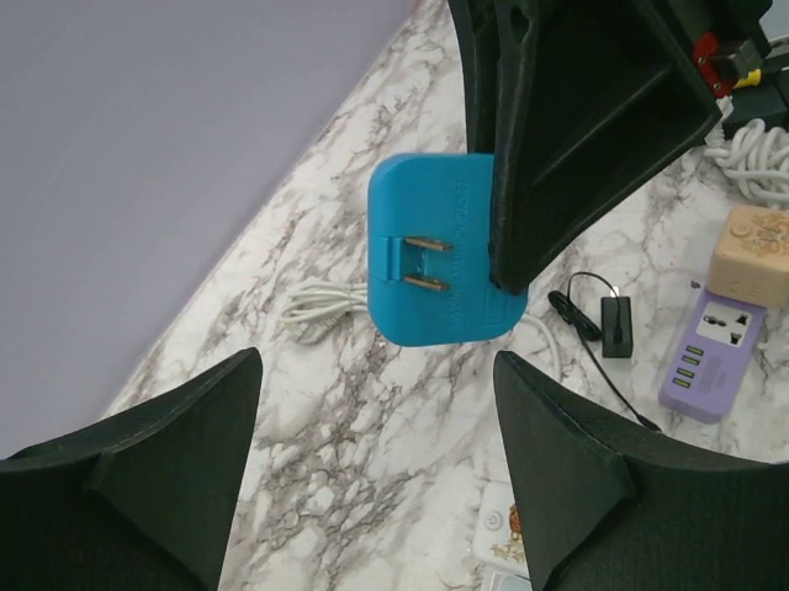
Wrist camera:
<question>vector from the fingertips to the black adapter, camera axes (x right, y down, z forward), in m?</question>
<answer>(0.204, -0.012, 0.289)</answer>
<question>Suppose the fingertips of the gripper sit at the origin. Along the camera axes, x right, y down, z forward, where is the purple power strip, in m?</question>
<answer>(0.258, 0.041, 0.243)</answer>
